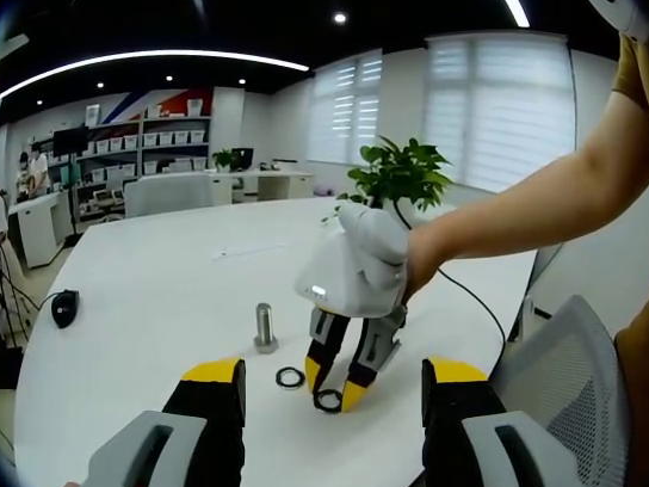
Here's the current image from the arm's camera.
Estimate the camera's range to the spot at (368, 104). In feet, please. A rough figure will do. Digits only. -> 10
Estimate the camera's range to the spot at (140, 155). In feet, please. A rough figure will do. Digits only. -> 11
Estimate the camera's range to the spot at (475, 364). In feet, please. A rough figure will do. Digits only. -> 1
